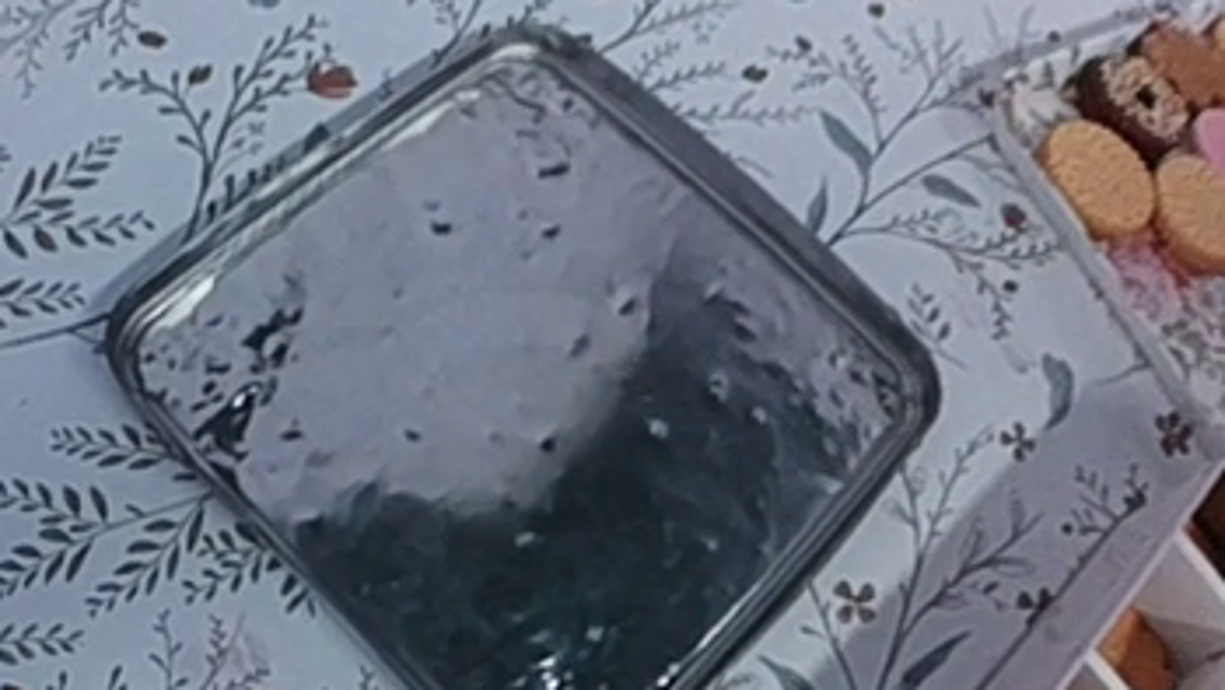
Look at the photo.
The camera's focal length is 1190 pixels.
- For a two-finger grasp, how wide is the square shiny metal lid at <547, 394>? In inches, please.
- Roughly 7.5 in.
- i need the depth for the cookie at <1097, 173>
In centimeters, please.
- That's 37.6 cm.
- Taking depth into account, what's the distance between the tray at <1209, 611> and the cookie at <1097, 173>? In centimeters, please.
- Looks like 17.1 cm.
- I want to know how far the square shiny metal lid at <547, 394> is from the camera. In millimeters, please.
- Roughly 332 mm.
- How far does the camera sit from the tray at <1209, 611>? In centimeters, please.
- I'd estimate 28.9 cm.
